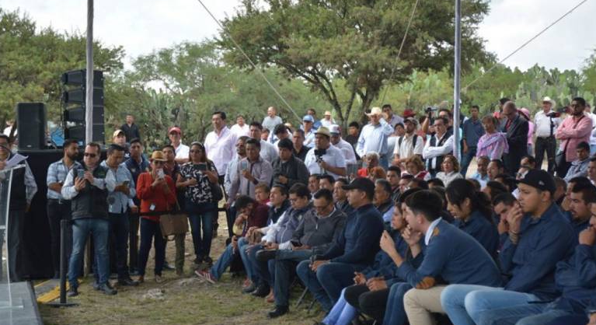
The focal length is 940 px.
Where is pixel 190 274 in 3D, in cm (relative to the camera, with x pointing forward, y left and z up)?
(1191, 136, -142)

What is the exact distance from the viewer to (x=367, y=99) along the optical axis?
32247 millimetres

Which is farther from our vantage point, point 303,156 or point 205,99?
point 205,99

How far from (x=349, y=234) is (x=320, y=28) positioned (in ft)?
78.1

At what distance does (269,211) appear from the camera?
35.0 ft

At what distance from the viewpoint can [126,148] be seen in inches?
507

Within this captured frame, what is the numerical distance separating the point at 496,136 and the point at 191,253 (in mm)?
4761

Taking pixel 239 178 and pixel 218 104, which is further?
pixel 218 104

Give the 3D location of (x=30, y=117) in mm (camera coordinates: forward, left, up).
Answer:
(11633, 3318, 564)

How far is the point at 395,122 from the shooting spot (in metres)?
16.3

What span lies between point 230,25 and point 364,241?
24.9 metres

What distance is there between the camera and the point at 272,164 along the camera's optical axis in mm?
12419

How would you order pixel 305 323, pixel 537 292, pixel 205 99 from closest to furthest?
pixel 537 292
pixel 305 323
pixel 205 99

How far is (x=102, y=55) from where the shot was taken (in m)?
35.8

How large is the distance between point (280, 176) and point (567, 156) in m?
4.24

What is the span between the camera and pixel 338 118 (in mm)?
36582

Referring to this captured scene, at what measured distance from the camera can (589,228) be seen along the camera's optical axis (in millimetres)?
5680

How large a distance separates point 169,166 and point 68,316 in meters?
2.98

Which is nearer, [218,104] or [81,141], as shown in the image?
[81,141]

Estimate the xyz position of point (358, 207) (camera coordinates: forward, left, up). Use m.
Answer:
(8.21, -0.53, -0.39)

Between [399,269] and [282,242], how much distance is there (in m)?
3.00

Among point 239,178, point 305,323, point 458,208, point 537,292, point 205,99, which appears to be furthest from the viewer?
point 205,99

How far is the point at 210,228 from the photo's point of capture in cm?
1193
